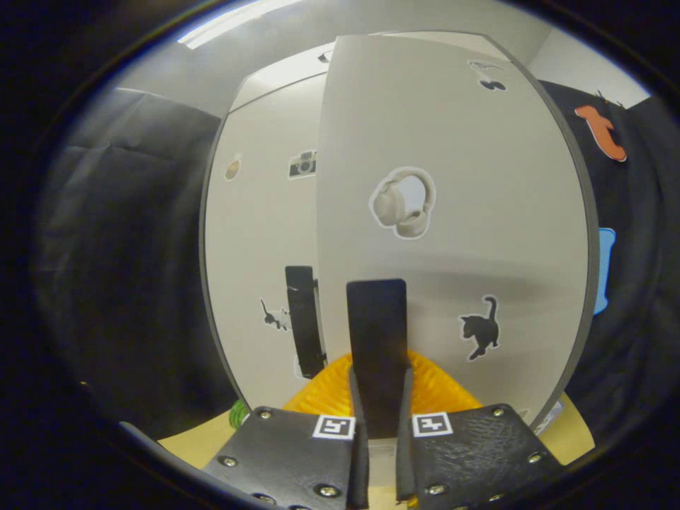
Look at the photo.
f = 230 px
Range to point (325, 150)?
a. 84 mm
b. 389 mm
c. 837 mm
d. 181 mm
d. 181 mm
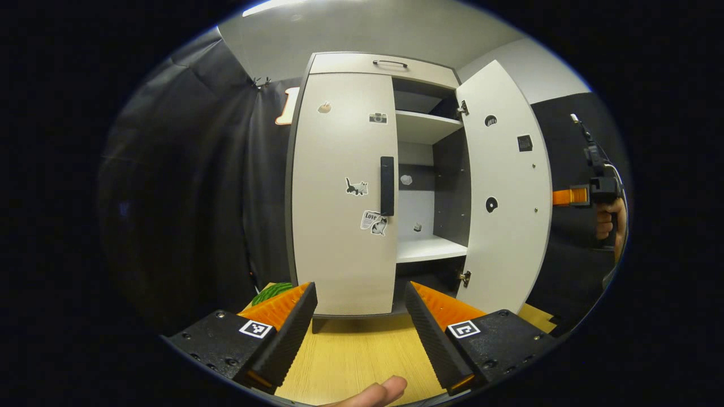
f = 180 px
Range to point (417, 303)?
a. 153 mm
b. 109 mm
b. 109 mm
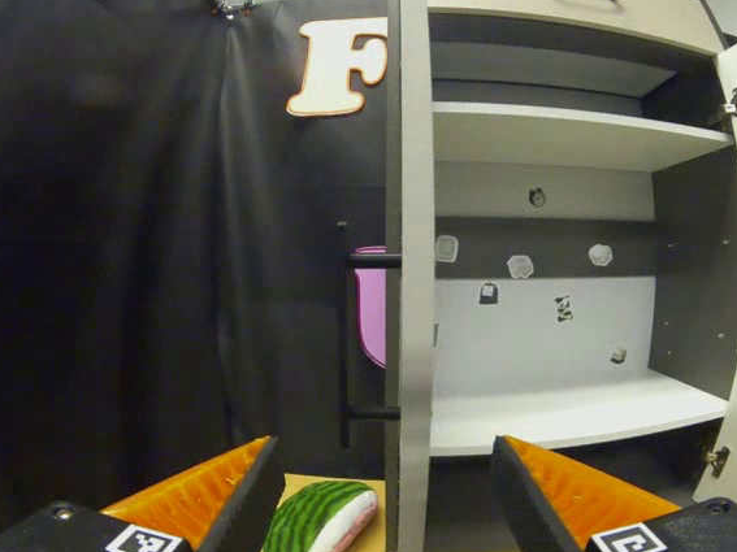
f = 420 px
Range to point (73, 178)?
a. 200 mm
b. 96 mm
a. 200 mm
